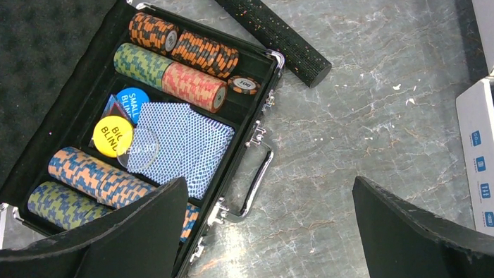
If the black glittery microphone handle at [307, 63] is the target, is a rightward correction in the camera view the wrong move?
no
Would you be wrong to say the case at [50, 22] is in neither the centre nor the right of the picture?
no
